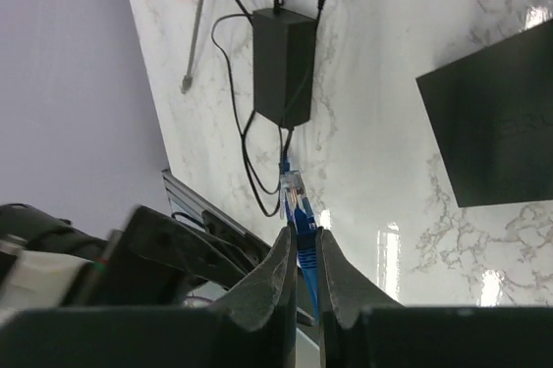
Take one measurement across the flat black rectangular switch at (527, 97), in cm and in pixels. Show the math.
True span: about 9.9 cm
Edges: (522, 33), (536, 200)
Span in the image = sqrt((536 - 522)^2 + (200 - 33)^2) = 168 px
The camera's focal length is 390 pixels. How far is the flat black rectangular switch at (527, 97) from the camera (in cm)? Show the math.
Distance = focal length * true span / span in the image = 390 * 9.9 / 168 = 23.0 cm
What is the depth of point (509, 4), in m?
0.231
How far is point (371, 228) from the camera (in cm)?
40.0
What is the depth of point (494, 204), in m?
0.257
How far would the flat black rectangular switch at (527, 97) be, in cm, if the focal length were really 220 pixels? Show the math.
Distance = focal length * true span / span in the image = 220 * 9.9 / 168 = 13.0 cm
